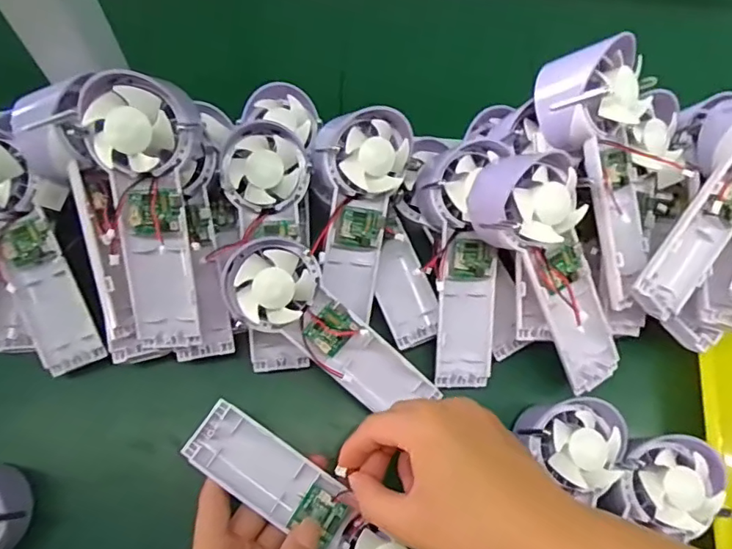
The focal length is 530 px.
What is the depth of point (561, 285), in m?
0.34
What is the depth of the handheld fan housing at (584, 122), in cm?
36.4
